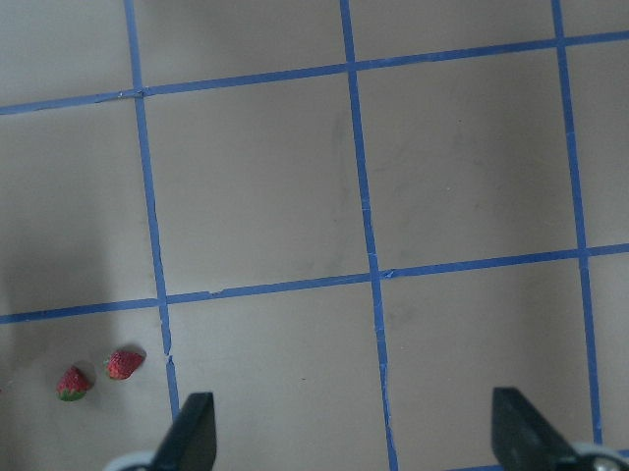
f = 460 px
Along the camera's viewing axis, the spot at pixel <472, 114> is 51.1cm out.
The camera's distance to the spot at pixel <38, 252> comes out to 52.1cm.
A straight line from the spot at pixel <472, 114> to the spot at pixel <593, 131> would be 13.7cm long.
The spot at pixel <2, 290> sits 52.2cm from the camera.
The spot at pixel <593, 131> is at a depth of 51.0cm.
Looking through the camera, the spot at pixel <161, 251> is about 52.0cm away.
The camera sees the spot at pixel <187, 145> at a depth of 51.5cm.
